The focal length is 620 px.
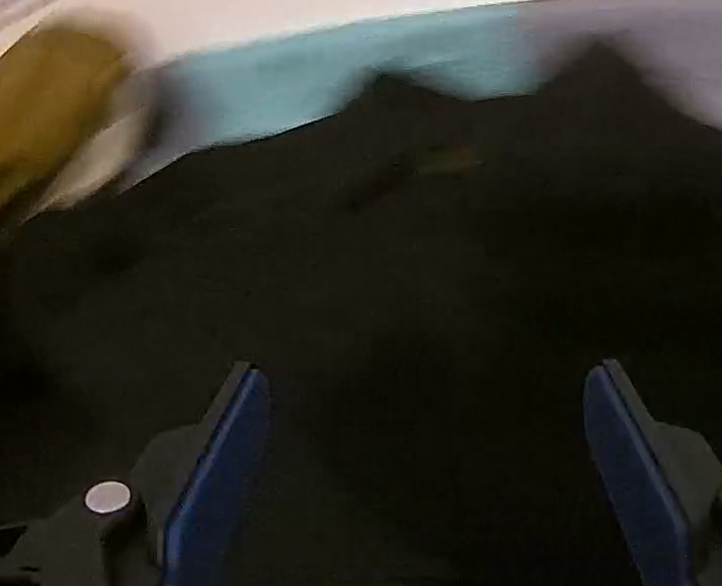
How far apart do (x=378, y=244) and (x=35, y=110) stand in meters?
0.27

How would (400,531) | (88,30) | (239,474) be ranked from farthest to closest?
(88,30) → (400,531) → (239,474)

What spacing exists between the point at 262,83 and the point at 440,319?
286 mm

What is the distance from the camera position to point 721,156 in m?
0.20

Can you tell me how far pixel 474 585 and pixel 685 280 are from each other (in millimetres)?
119

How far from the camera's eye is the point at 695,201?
0.660 ft

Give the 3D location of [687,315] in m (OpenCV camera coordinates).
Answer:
(0.104, 0.009, 0.182)

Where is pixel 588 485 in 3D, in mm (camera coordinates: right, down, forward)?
(64, 57, 167)

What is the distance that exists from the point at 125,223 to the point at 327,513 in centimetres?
22.5

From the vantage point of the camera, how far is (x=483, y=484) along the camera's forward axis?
0.18m

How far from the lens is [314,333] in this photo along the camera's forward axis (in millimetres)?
242

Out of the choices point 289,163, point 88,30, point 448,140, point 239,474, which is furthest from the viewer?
point 88,30

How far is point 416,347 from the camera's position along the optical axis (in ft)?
0.73

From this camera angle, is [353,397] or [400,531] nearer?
[400,531]

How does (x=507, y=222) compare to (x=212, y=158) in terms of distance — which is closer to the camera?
(x=507, y=222)

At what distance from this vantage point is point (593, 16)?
0.31 meters

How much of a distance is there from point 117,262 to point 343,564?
0.709 ft

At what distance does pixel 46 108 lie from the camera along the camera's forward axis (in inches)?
14.89

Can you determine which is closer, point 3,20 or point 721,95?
point 721,95

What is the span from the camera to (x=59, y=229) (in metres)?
0.34

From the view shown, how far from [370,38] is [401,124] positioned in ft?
0.38

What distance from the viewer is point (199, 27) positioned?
0.45 meters

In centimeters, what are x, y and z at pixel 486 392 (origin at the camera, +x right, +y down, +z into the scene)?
(4.0, 3.3, 20.0)
